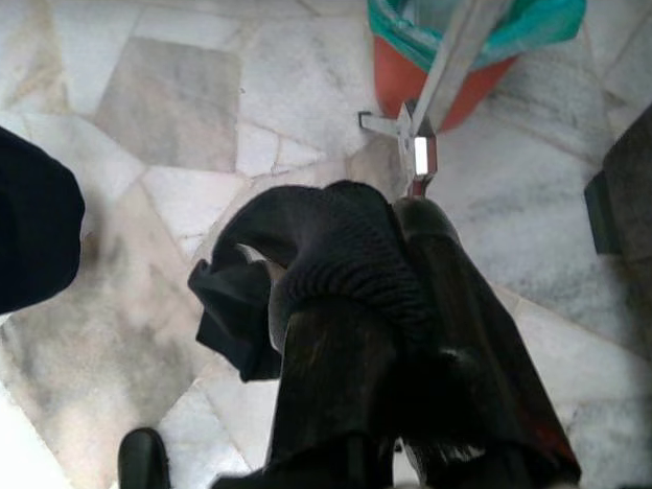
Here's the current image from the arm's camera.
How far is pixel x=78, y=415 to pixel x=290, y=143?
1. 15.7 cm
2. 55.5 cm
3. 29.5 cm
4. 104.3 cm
2
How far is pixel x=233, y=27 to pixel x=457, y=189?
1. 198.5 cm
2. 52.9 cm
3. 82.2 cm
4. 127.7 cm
2
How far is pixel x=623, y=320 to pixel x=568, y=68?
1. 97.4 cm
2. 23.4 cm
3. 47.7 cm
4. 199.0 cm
3
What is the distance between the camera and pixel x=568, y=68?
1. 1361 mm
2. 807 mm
2
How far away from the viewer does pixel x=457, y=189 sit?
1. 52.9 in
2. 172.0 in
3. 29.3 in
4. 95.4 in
3
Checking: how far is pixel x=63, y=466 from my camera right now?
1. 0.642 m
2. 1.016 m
1
